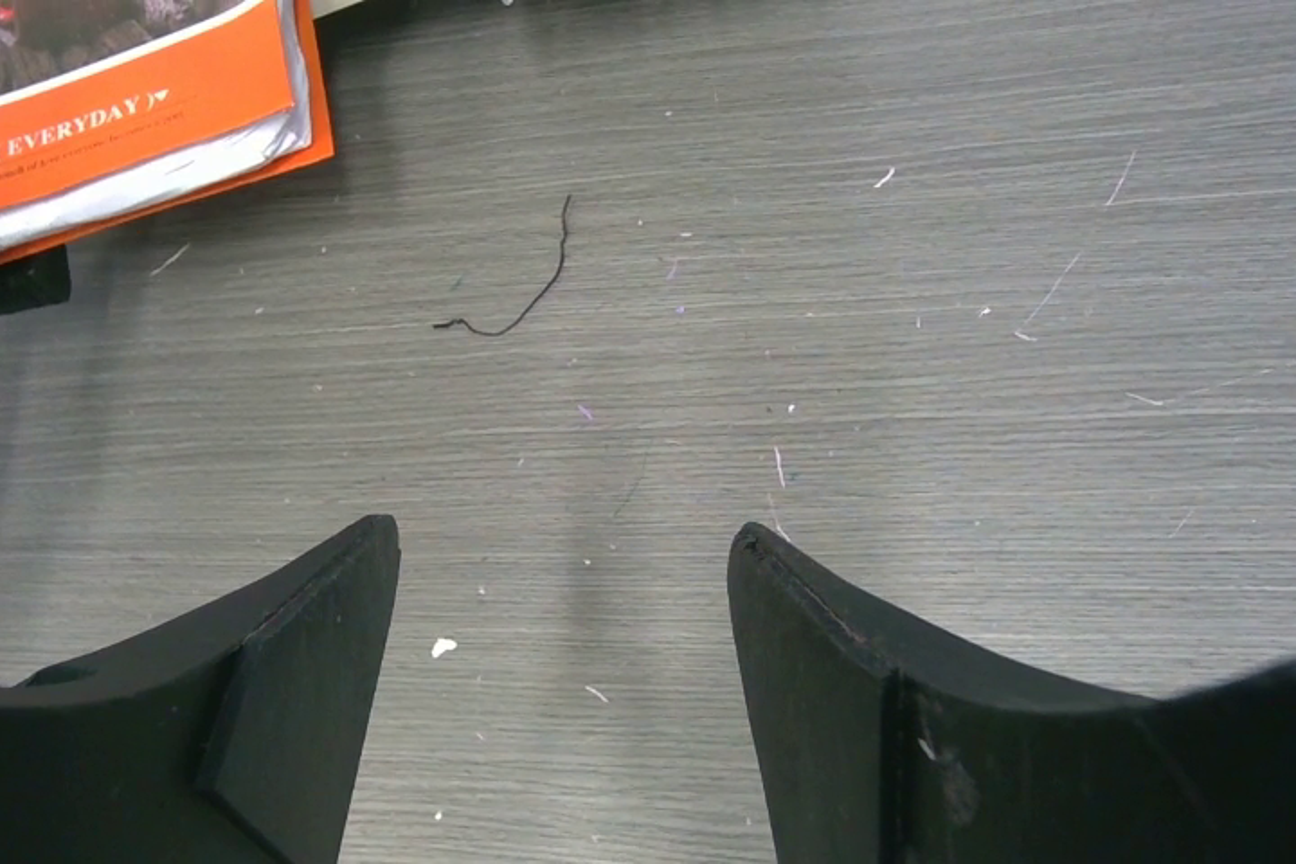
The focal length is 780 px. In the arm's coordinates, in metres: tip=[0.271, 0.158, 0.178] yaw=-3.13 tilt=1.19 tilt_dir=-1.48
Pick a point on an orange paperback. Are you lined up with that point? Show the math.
Orange paperback: at (40, 90)
Spot straight below the gripper: (645, 612)
Offset right in the image ≈ -0.220 m
Offset up in the image ≈ 0.196 m
Image right, in the arm's axes = (cos(yaw), sin(yaw)) = (cos(-3.13), sin(-3.13)) = (-1.000, -0.012)
Image up, in the arm's axes = (-sin(yaw), cos(yaw)) = (0.012, -1.000)
Move = offset right × image right + offset up × image up = -0.220 × (-1.000, -0.012) + 0.196 × (0.012, -1.000) = (0.222, -0.193) m
New position = tip + move = (0.271, 0.158) + (0.222, -0.193) = (0.493, -0.035) m
Distance to move = √(0.222² + (-0.193)²) = 0.294 m
Lined up (within 0.02 m)? 0.294 ≥ 0.02, so no
